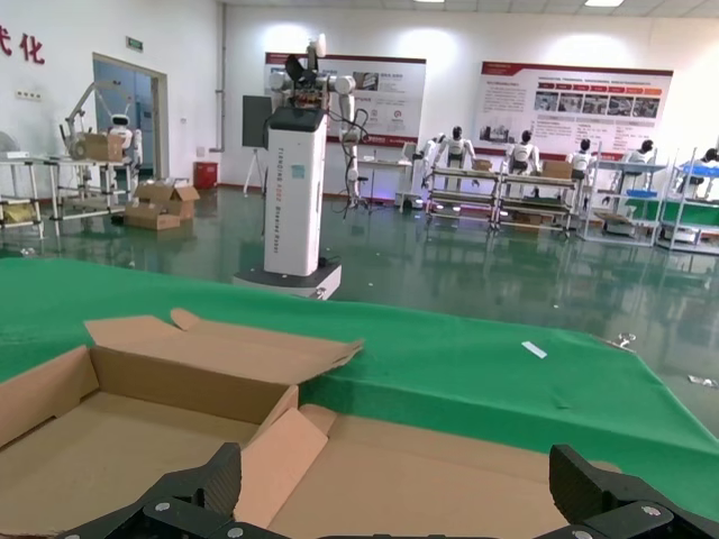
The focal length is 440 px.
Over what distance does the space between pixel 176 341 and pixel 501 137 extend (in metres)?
6.47

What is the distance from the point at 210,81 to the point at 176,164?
1.48 m

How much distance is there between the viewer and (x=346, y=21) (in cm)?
634.2

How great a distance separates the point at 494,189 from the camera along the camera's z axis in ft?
19.55

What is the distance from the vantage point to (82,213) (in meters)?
4.91

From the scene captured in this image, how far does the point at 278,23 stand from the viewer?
21.413ft

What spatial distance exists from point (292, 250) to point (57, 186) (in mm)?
3441

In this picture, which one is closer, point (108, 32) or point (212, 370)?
point (212, 370)

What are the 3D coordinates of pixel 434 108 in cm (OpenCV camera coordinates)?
(105.3, -239.1, 640.1)

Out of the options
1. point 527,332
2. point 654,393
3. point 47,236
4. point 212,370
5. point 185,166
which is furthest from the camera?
point 185,166

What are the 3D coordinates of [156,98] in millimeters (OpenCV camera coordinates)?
(-2896, -2457, 6161)

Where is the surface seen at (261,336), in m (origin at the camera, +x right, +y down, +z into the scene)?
(-0.152, 0.097, 0.667)

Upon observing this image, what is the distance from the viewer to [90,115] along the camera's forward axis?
5.14m

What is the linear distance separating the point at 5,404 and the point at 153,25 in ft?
22.42

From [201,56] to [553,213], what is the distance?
5.62m

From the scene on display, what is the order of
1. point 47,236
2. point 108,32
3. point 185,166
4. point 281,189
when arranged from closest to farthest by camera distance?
point 281,189, point 47,236, point 108,32, point 185,166

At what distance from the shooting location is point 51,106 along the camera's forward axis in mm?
4793

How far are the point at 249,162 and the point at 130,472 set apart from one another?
709.9 centimetres

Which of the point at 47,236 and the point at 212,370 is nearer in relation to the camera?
the point at 212,370

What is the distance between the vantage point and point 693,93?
18.874 feet

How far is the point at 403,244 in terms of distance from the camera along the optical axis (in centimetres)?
476.5

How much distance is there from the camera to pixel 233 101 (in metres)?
6.91

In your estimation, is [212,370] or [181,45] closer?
[212,370]
